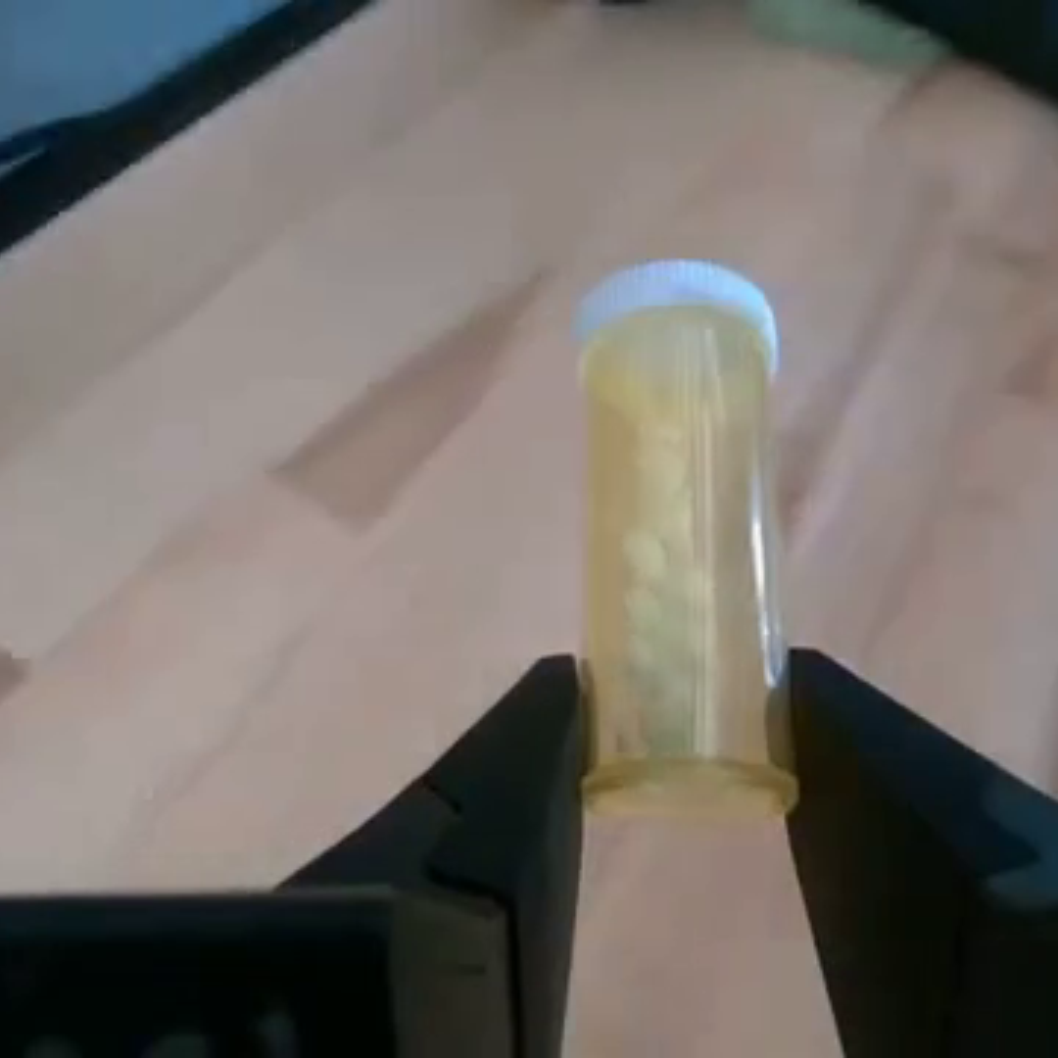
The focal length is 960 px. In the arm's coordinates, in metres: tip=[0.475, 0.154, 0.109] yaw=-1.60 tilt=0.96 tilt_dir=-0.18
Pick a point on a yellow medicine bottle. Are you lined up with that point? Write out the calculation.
Yellow medicine bottle: at (674, 542)
Spot straight below the gripper: (687, 690)
Gap right in the picture ≈ -0.006 m
Gap up in the picture ≈ 0.010 m
Picture right, in the arm's axes = (cos(yaw), sin(yaw)) = (cos(-1.60), sin(-1.60)) = (-0.029, -1.000)
Picture up, in the arm's axes = (-sin(yaw), cos(yaw)) = (1.000, -0.029)
Move = gap right × picture right + gap up × picture up = -0.006 × (-0.029, -1.000) + 0.010 × (1.000, -0.029) = (0.010, 0.006) m
Target = tip + move = (0.475, 0.154) + (0.010, 0.006) = (0.485, 0.160) m
Distance to move = √(0.010² + 0.006²) = 0.012 m
Lined up (within 0.02 m)? 0.012 < 0.02, so yes
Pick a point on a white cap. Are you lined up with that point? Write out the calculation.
White cap: at (674, 298)
Spot straight below the gripper: (687, 690)
Gap right in the picture ≈ -0.005 m
Gap up in the picture ≈ 0.043 m
Picture right, in the arm's axes = (cos(yaw), sin(yaw)) = (cos(-1.60), sin(-1.60)) = (-0.029, -1.000)
Picture up, in the arm's axes = (-sin(yaw), cos(yaw)) = (1.000, -0.029)
Move = gap right × picture right + gap up × picture up = -0.005 × (-0.029, -1.000) + 0.043 × (1.000, -0.029) = (0.043, 0.004) m
Target = tip + move = (0.475, 0.154) + (0.043, 0.004) = (0.518, 0.158) m
Distance to move = √(0.043² + 0.004²) = 0.043 m
Lined up (within 0.02 m)? 0.043 ≥ 0.02, so no
